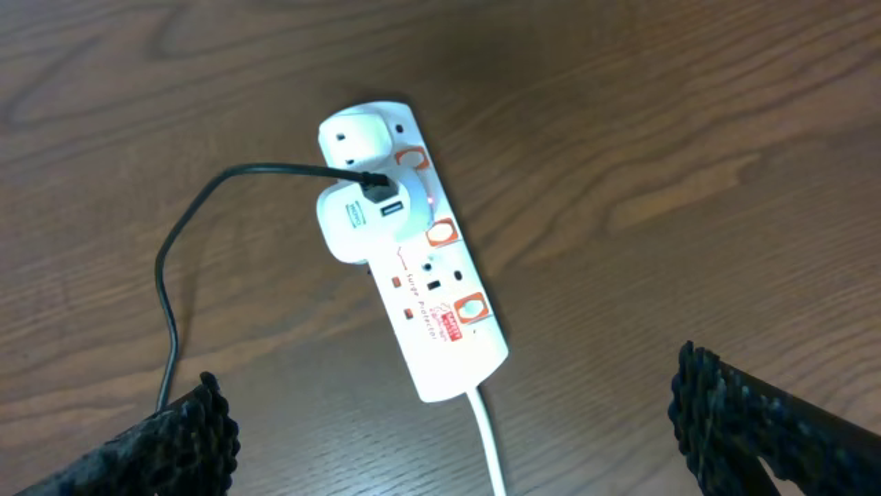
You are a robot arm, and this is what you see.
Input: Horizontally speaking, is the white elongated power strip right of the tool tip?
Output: Nope.
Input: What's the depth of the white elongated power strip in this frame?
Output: 27.0 centimetres.
